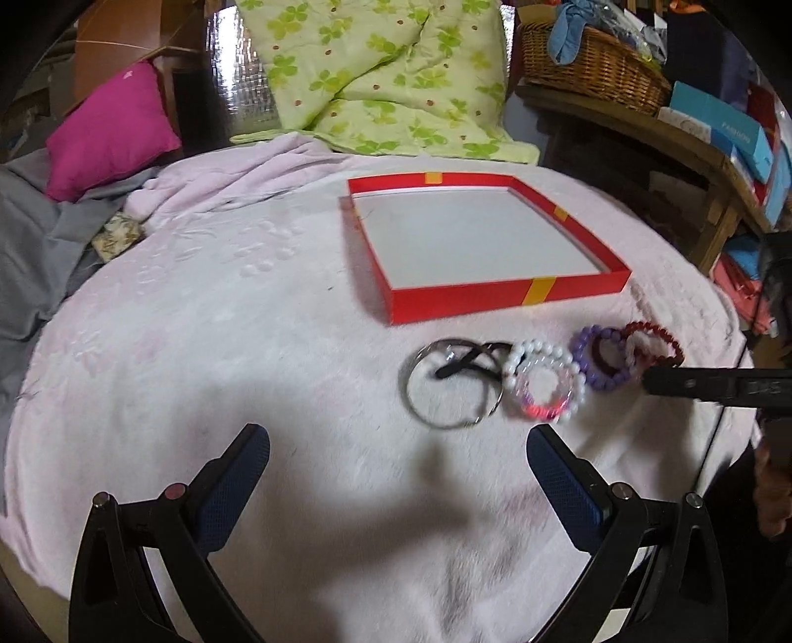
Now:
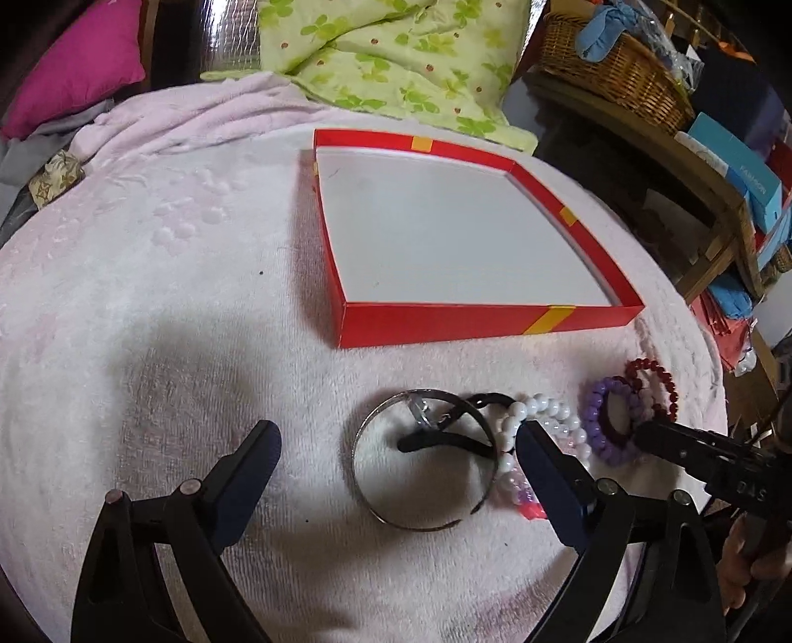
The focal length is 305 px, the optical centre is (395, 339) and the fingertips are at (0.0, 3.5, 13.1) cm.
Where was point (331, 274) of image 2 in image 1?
[380, 278]
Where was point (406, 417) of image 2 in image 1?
[440, 360]
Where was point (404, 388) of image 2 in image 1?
[436, 340]
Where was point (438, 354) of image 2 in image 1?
[460, 322]
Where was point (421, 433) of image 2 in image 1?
[449, 365]
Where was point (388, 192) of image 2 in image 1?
[413, 221]
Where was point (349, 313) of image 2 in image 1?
[396, 296]
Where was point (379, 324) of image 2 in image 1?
[418, 303]
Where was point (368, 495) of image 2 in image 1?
[417, 408]
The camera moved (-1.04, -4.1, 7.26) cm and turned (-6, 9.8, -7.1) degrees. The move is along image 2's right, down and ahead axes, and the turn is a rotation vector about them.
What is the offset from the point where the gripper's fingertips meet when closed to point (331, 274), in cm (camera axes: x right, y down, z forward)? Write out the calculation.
Same point in image 1: (380, 278)
Lens distortion: small
With the camera's turn undone = (380, 278) rotated by (6, -9.8, 7.1) degrees = (336, 237)
Parallax in y = 237 - 274 = -37 px
Pixels from centre = 237 - 339 = -102 px
Depth = (focal length * move down - pixels from centre * move ahead) / parallax = (305 * (-4.1) - (-102) * 7.26) / (-37) = (-1250.5 - (-740.52)) / (-37) = -509.98 / (-37) = 13.8 cm
Right of the camera ≈ -3.0 cm
Down from the camera ≈ -3.1 cm
From the fingertips = (right, down, depth) - fingertips = (-3.0, -3.1, 13.8) - (0.0, 3.5, 13.1) = (-3.0, -6.6, 0.7) cm
Would the fingertips close on that exact spot? no
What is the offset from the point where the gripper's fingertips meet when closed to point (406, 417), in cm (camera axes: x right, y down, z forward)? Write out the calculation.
Same point in image 1: (440, 360)
Lens distortion: small
With the camera's turn undone = (440, 360) rotated by (6, -9.8, 7.1) degrees = (387, 330)
Parallax in y = 330 - 417 = -87 px
Pixels from centre = 330 - 339 = -9 px
Depth = (focal length * move down - pixels from centre * move ahead) / parallax = (305 * (-4.1) - (-9) * 7.26) / (-87) = (-1250.5 - (-65.34)) / (-87) = -1185.16 / (-87) = 13.6 cm
Right of the camera = (x - centre x) * depth / focal length = (406 - 395) * 13.6 / 305 = 0.5 cm
Down from the camera = (y - centre y) * depth / focal length = (417 - 339) * 13.6 / 305 = 3.5 cm
From the fingertips = (right, down, depth) - fingertips = (0.5, 3.5, 13.6) - (0.0, 3.5, 13.1) = (0.5, 0.0, 0.5) cm
Would the fingertips close on that exact spot? yes
